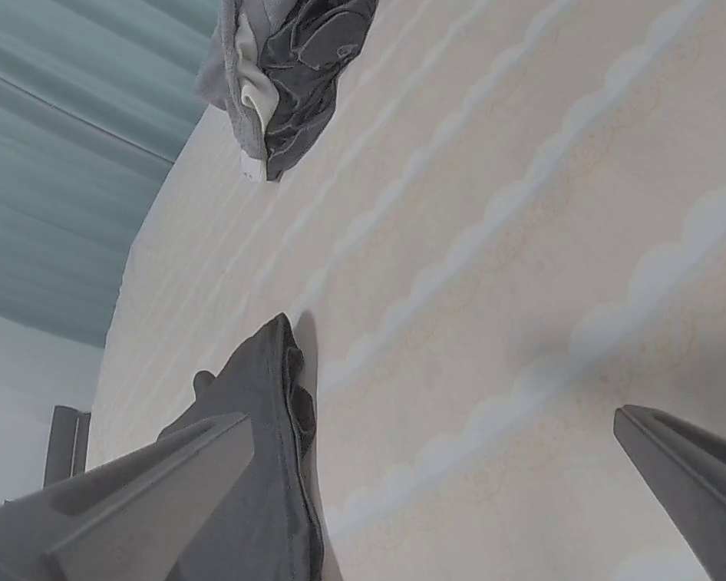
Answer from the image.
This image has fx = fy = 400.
Seen from the camera, pixel x=122, y=443 lies at a depth of 720 millimeters.
Of pixel x=613, y=466 and pixel x=361, y=128, the camera is farther from pixel x=361, y=128.
Pixel x=318, y=279 has a depth from the camera of 291 millimeters.
Of pixel x=661, y=404 and pixel x=338, y=453, the one nearer the lens is pixel x=661, y=404.
Pixel x=717, y=215 sits 98 millimeters from the camera.
